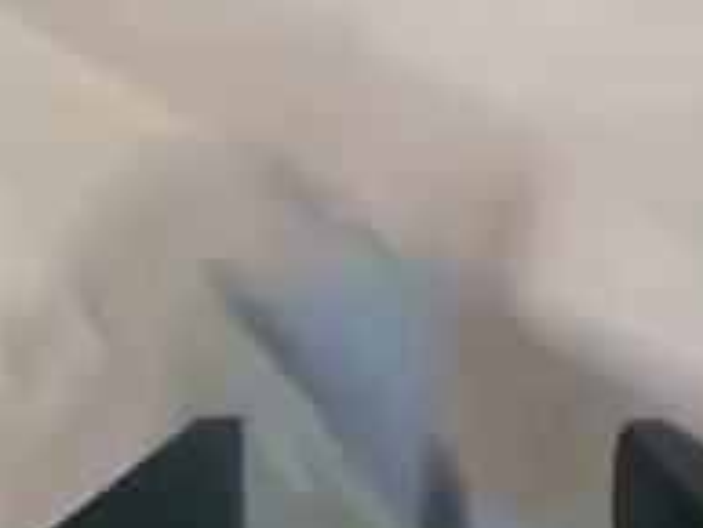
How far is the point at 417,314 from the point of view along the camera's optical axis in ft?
1.145

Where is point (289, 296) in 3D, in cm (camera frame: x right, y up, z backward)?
(-1.9, -1.0, -35.5)

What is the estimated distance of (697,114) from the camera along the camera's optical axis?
13.35 inches

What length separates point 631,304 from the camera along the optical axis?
0.340 metres

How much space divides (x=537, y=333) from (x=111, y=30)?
0.159 meters

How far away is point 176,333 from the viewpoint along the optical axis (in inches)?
14.17

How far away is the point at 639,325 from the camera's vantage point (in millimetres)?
340

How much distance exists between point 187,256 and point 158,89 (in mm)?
52

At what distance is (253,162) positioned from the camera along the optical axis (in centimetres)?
35.8

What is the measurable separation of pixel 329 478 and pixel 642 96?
14.4 cm

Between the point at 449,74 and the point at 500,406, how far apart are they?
9.8 cm

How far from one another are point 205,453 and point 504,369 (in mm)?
257

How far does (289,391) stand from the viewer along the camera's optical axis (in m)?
0.353

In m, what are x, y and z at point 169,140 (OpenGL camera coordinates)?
(-0.056, 0.038, -0.363)

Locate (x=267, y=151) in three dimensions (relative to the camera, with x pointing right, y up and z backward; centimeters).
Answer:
(-2.5, 3.4, -35.8)

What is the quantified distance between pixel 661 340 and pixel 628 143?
0.057 meters

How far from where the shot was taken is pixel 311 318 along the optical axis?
0.354 meters

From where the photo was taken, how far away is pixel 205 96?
1.185 ft
